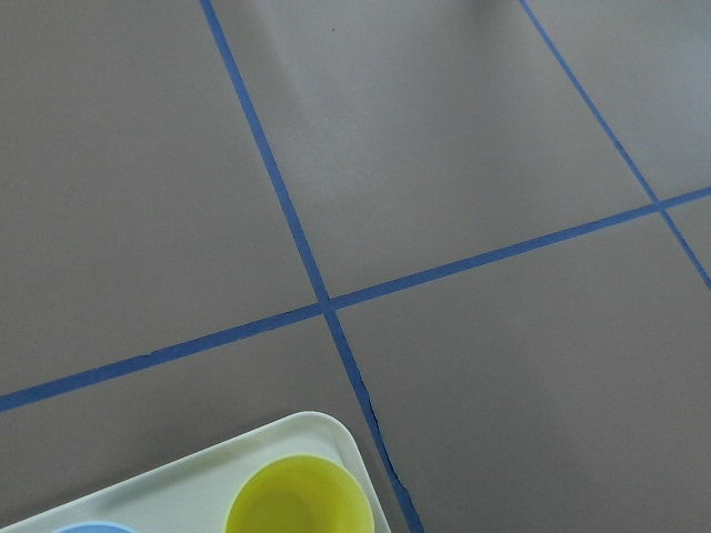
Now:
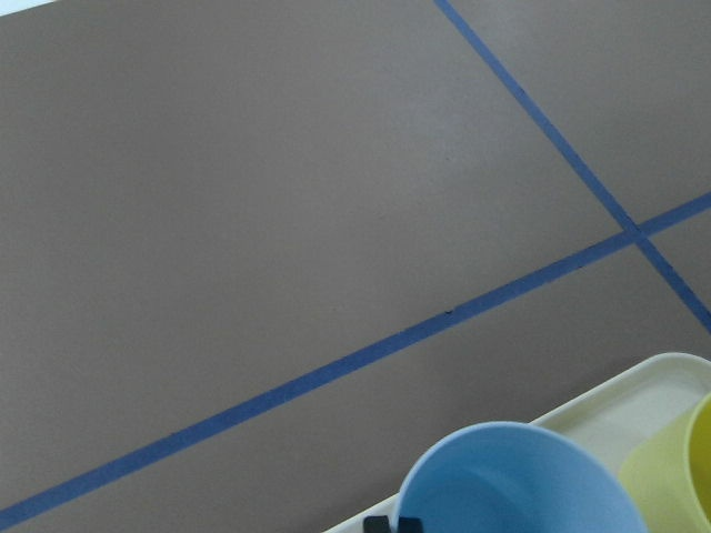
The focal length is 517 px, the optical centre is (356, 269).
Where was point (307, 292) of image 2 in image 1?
[17, 321]
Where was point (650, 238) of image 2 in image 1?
[337, 311]
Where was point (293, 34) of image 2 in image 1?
[77, 61]
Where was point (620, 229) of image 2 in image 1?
[316, 300]
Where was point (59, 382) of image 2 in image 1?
out of view
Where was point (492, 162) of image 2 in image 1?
[228, 225]
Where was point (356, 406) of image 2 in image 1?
[35, 432]
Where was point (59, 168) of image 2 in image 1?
out of view
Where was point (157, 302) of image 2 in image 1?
out of view
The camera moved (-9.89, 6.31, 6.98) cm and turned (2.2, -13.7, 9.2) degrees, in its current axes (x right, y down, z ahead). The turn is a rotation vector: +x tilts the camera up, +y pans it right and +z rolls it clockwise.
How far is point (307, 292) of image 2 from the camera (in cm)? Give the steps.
In image 1: (17, 321)
Lens distortion: small
Corrected for the turn = (17, 321) rotated by (-2.2, 13.7, -9.2) degrees = (183, 373)
Disparity in x = 183 - 307 = -124 px
Pixels from centre = 183 - 356 = -173 px
Depth = (focal length * move right - pixels from centre * move ahead) / disparity = (517 * (-9.89) - (-173) * 6.98) / (-124) = (-5113.13 - (-1207.54)) / (-124) = -3905.59 / (-124) = 31.5 cm
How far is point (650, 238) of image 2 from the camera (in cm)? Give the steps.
In image 1: (337, 311)
Lens distortion: small
Corrected for the turn = (337, 311) rotated by (-2.2, 13.7, -9.2) degrees = (471, 325)
Disparity in x = 471 - 650 = -179 px
Pixels from centre = 471 - 356 = 115 px
Depth = (focal length * move right - pixels from centre * move ahead) / disparity = (517 * (-9.89) - 115 * 6.98) / (-179) = (-5113.13 - 802.7) / (-179) = -5915.83 / (-179) = 33.0 cm
